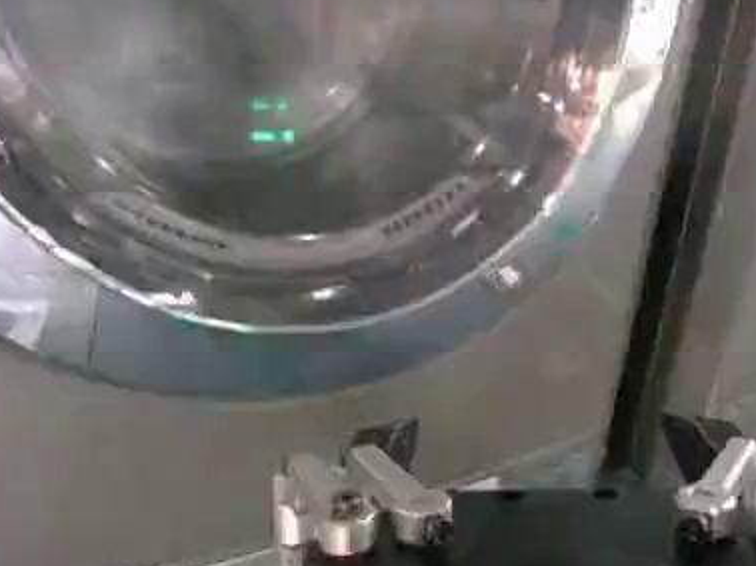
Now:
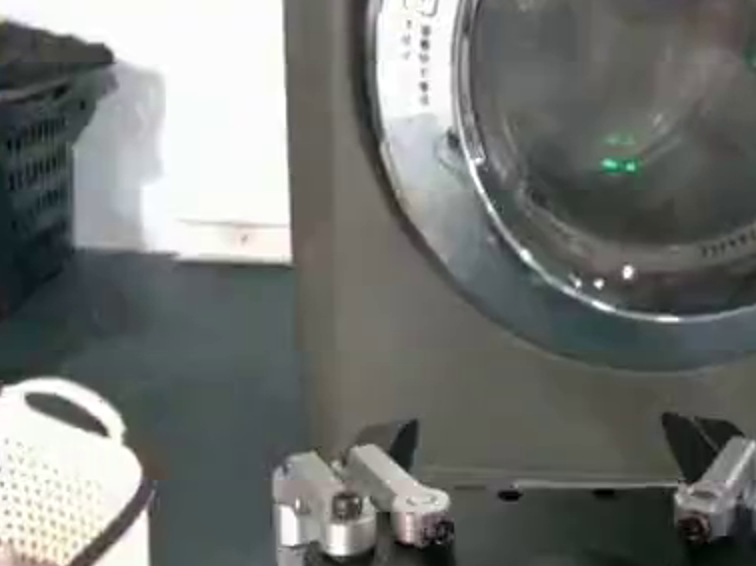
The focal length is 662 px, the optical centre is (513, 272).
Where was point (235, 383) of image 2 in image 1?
out of view
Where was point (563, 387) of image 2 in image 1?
[246, 432]
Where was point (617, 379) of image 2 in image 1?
[316, 403]
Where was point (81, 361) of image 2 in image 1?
out of view
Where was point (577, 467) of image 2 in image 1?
hidden
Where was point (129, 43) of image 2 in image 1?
out of view
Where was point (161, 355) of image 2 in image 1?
out of view
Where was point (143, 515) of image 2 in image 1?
out of view
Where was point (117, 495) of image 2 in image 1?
out of view
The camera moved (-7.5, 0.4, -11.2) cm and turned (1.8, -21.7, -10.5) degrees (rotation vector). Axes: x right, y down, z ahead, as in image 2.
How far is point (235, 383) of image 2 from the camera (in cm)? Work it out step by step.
In image 1: out of view, so can't triangulate
Depth by eye ≈ 97.4 cm
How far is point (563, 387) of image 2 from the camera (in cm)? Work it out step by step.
In image 1: (246, 432)
Lens distortion: small
Without the rotation = (246, 432) rotated by (-1.8, 21.7, 10.5) degrees = (484, 415)
Disparity in x = 484 − 563 = -79 px
Pixels from centre = 484 − 513 = -29 px
Depth = (focal length × move right − pixels from centre × move ahead) / disparity = (662 × (-7.5) − (-29) × (-11.2)) / (-79) = (-4965 − 324.8) / (-79) = -5289.8 / (-79) = 67.0 cm
